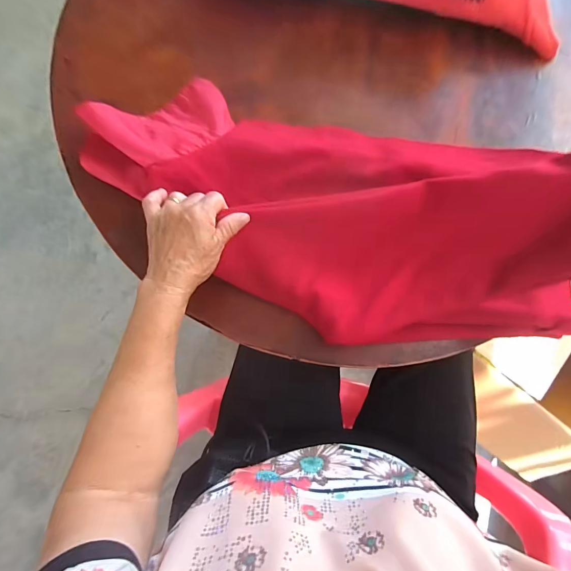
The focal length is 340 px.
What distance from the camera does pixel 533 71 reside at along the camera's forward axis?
1.740ft

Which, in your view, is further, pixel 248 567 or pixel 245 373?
pixel 245 373

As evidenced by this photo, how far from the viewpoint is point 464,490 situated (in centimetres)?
39.7

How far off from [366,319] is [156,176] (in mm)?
308

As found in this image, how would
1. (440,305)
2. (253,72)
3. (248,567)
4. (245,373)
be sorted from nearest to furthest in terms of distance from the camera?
(248,567) → (440,305) → (245,373) → (253,72)

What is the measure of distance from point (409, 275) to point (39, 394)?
1070 mm

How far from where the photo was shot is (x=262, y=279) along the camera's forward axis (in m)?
0.403

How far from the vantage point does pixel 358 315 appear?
15.39 inches

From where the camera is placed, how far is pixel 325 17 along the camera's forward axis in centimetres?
56.1

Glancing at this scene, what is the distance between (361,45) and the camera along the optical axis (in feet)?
1.784

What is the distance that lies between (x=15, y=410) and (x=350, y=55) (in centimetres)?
116.3

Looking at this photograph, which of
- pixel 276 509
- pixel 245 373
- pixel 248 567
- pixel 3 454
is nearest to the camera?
pixel 248 567

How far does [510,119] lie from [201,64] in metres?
0.466

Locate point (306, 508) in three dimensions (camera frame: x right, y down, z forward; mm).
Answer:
(18, 180, 255)

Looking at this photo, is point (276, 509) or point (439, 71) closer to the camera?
point (276, 509)

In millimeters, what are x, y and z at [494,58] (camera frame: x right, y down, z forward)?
(332, -354, 532)

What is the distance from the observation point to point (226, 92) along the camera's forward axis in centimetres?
50.4

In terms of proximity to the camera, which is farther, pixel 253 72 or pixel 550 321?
pixel 253 72

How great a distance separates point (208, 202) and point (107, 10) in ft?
1.097

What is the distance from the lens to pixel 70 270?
1078mm

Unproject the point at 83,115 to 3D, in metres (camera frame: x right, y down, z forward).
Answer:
(-0.235, -0.198, 0.454)

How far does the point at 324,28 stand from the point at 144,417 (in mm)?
598

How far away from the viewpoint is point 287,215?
0.411m
